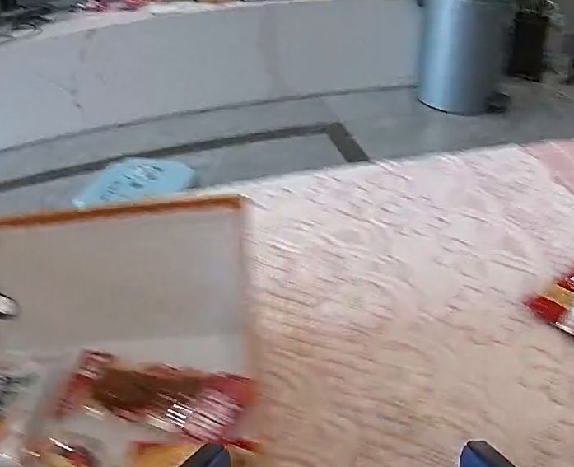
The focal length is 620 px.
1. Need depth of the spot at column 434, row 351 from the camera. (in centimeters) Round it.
I'd estimate 41 cm.
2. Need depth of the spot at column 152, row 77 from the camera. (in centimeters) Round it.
I'd estimate 163 cm.
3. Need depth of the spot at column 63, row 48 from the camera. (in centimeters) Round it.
I'd estimate 152 cm.
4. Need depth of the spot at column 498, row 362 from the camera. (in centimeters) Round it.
I'd estimate 40 cm.
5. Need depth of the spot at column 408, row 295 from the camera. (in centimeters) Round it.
I'd estimate 46 cm.
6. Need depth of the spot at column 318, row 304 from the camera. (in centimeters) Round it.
I'd estimate 45 cm.
